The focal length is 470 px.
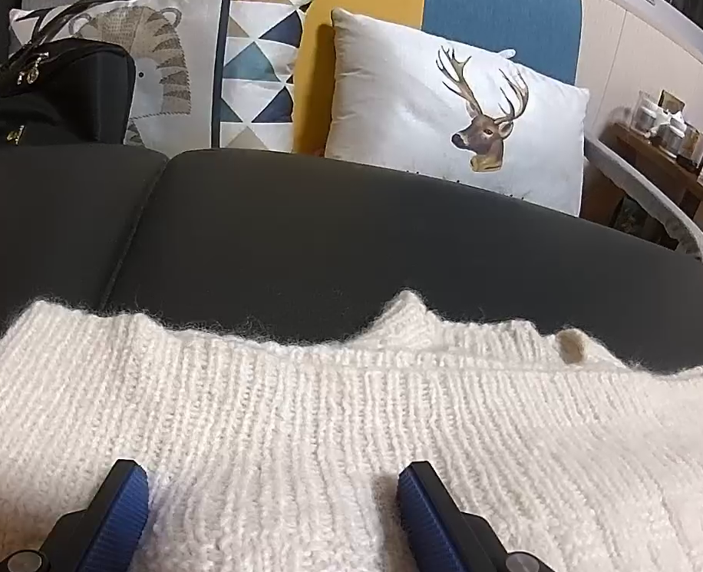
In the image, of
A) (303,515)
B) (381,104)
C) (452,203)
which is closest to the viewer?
(303,515)

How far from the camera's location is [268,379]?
0.433 ft

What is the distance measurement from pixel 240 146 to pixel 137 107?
0.171 metres

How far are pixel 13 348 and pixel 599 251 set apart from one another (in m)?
0.400

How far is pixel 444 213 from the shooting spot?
1.084 feet

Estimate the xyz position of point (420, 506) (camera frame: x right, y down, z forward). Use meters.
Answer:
(0.016, 0.047, 0.095)

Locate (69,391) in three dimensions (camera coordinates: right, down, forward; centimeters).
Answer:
(-7.5, 2.7, 10.8)

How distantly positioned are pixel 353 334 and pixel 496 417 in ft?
0.260

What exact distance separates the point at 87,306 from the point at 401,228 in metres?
0.188

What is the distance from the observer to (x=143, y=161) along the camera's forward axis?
0.311 m

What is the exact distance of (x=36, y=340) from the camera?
0.119 m

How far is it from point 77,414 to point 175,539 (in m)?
0.044

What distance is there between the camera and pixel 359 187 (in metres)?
0.332

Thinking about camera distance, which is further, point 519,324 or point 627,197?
point 627,197

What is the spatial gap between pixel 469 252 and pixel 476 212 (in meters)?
0.069

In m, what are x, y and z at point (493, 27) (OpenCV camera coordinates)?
(0.295, -0.509, 0.803)

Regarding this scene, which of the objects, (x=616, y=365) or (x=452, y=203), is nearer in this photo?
(x=616, y=365)

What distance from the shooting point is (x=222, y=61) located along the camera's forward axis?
62.9cm

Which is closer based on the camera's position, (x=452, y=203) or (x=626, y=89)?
(x=452, y=203)

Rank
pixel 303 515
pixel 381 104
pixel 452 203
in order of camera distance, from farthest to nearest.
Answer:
pixel 381 104 > pixel 452 203 > pixel 303 515

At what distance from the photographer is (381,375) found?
0.477ft

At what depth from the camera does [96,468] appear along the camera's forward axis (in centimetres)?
9.2

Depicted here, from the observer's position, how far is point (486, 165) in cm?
76.3
